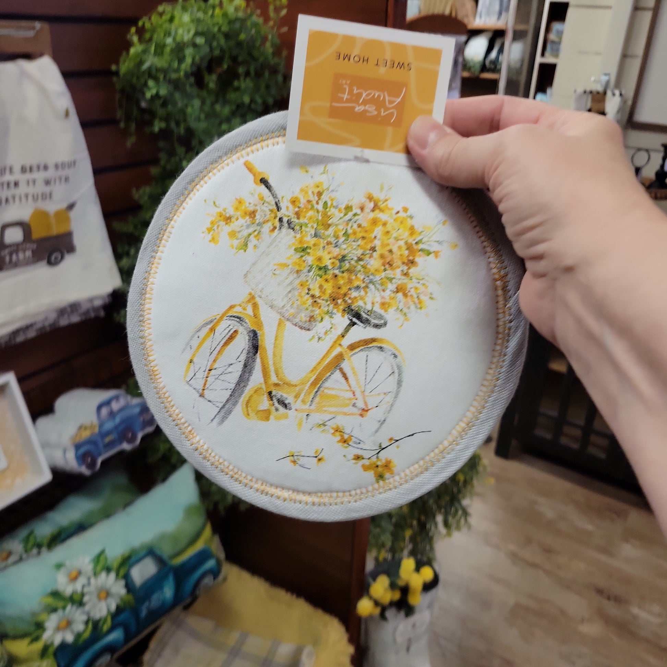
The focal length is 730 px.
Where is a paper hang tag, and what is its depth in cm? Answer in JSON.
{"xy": [364, 88], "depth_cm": 24.7}
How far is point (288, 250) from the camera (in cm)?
27.4
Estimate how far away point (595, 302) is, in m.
0.248
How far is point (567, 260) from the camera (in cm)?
25.0
